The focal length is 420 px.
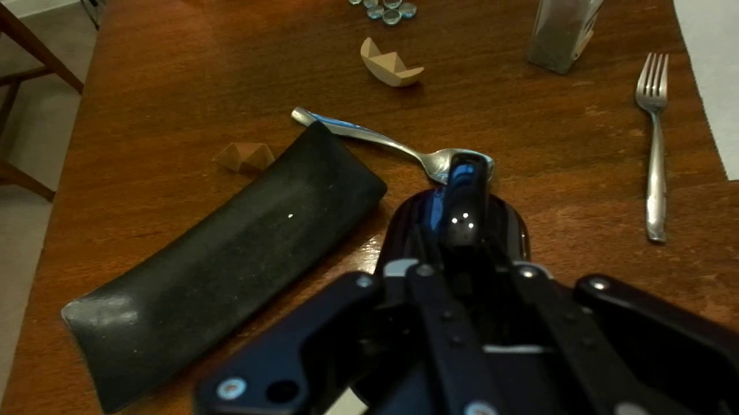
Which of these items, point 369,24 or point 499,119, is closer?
point 499,119

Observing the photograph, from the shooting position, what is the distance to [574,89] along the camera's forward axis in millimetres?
402

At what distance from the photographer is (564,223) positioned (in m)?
0.346

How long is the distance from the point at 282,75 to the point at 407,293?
389 millimetres

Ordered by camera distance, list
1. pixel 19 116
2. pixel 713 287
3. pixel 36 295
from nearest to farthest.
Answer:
pixel 713 287 → pixel 36 295 → pixel 19 116

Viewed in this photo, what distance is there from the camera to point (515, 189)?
366 millimetres

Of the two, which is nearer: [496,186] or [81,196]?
[496,186]

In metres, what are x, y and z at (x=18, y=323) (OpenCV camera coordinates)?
(-0.956, 0.312, 1.147)

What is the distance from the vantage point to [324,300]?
11.0cm

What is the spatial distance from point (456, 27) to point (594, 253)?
0.276 meters

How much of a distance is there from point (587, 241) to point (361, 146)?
21.4cm

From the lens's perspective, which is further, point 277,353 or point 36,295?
point 36,295

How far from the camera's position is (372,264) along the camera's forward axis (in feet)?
1.156

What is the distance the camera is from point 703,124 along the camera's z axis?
36.7cm

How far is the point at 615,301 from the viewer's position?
11.2cm

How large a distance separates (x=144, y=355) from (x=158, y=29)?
39.4 cm

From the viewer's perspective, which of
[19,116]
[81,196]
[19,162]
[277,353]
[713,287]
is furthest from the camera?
[19,116]

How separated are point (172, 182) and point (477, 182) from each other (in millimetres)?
340

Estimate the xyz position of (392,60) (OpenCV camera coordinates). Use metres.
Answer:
(0.019, -0.145, 0.416)

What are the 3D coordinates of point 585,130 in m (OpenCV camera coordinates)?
(0.192, -0.071, 0.382)

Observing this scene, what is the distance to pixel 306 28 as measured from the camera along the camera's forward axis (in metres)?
0.484

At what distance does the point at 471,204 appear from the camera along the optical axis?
15.4cm

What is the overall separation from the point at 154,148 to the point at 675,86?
503 millimetres
